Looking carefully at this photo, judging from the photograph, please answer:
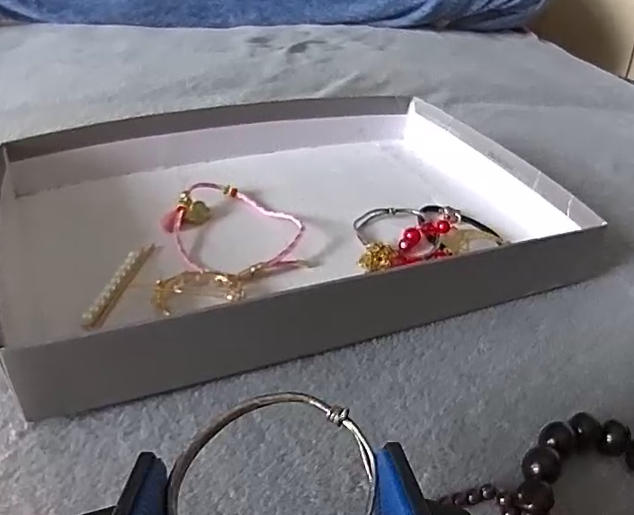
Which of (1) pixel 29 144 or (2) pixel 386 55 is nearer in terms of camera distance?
(1) pixel 29 144

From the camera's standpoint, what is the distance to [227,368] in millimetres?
194

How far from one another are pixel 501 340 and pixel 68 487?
0.18 meters

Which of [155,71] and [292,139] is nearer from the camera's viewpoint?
[292,139]

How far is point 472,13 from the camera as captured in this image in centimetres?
98.1

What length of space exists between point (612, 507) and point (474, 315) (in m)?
0.11

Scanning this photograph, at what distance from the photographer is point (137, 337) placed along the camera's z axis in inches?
6.52

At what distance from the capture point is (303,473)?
167mm

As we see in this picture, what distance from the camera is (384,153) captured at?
38.4cm

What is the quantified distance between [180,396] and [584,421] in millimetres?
151

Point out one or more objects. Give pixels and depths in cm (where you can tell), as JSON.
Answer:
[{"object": "open grey tray", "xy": [274, 343], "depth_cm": 19.7}, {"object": "pink cord bracelet", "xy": [246, 226]}]

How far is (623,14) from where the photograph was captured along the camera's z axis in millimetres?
1372

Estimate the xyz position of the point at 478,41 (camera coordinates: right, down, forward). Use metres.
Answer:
(0.296, -0.397, 0.926)

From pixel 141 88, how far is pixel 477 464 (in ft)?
1.45

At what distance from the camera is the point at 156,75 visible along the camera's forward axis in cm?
52.3

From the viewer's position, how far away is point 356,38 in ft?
2.64

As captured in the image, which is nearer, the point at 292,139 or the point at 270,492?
the point at 270,492

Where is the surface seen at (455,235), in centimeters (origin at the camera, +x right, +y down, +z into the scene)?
(7.5, -1.3, 29.3)
